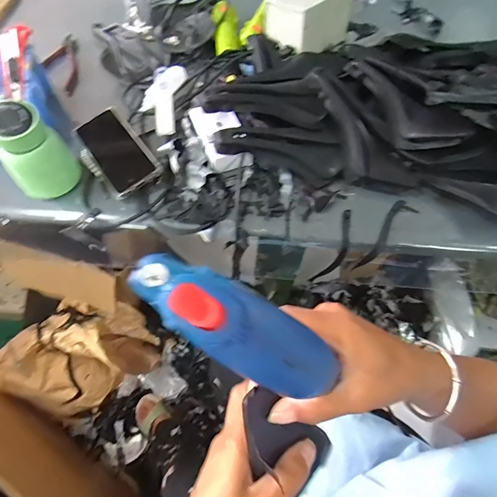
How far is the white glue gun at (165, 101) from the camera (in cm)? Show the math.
Edges: (175, 65), (159, 136)
True span ≈ 12.2 cm
Span in pixels = sqrt((175 - 159)^2 + (136 - 65)^2) = 73 px
Focal length ≈ 340 px
Distance = focal length * true span / span in pixels = 340 * 12.2 / 73 = 56.8 cm
